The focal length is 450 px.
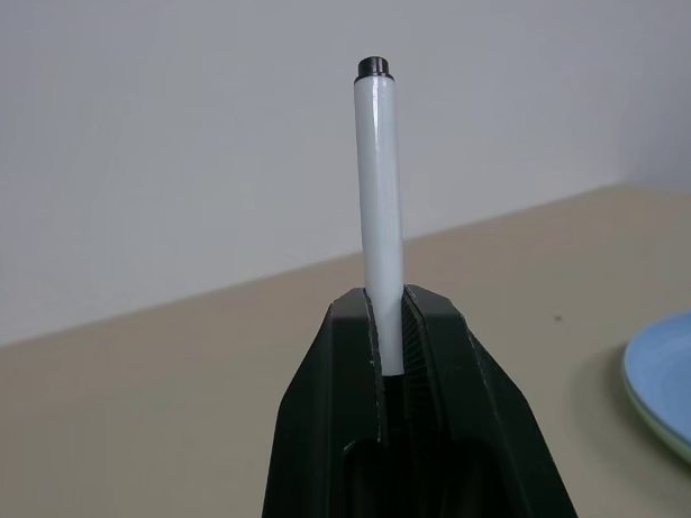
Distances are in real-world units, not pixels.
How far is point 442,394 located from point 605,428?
279 mm

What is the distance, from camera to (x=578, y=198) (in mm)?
778

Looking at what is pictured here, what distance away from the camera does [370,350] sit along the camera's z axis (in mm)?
69

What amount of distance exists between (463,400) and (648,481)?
25.5cm

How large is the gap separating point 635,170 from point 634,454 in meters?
0.780

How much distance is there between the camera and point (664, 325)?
330 millimetres

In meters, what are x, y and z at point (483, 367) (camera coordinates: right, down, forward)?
(0.021, 0.016, 0.066)

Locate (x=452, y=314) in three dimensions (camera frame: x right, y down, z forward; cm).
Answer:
(1.8, 0.9, 7.6)

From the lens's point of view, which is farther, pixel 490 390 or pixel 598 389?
pixel 598 389

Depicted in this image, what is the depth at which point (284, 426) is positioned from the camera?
2.37 inches

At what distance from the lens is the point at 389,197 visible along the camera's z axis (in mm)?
92

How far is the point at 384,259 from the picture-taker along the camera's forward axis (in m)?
0.091

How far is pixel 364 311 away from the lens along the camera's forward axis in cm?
8.0

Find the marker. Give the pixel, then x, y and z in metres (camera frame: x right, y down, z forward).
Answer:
(380, 196), at (0.007, -0.013, 0.092)

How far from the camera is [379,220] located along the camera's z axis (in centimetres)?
9.1

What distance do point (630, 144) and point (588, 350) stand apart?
66.5cm

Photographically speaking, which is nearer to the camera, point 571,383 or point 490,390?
point 490,390
